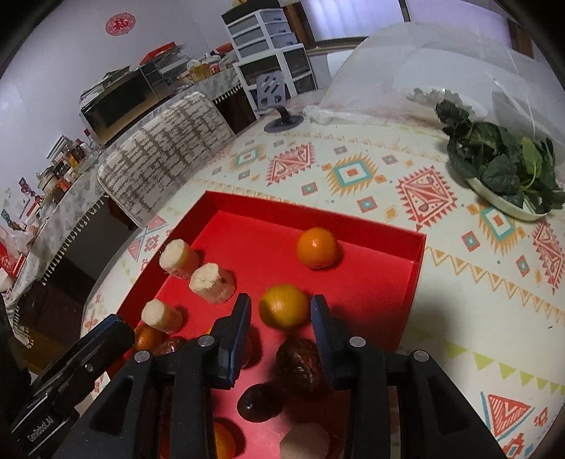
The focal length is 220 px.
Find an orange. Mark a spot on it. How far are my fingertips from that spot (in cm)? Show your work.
Where the fingertips would meet: at (280, 303), depth: about 12.9 cm
Orange: at (316, 247), depth: about 15.0 cm
Ahead = object depth - fingertip depth = 15.0 - 12.9 = 2.1 cm
Right of the fingertips: about 2.5 cm
Down from the fingertips: about -3.4 cm
Straight-line distance = sqrt(ahead^2 + right^2 + down^2) = sqrt(2.1^2 + 2.5^2 + (-3.4)^2) = 4.7 cm
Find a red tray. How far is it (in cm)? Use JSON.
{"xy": [250, 236], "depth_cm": 21.6}
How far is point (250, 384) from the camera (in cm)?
13.1
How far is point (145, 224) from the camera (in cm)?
32.1
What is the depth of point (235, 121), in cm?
126.9
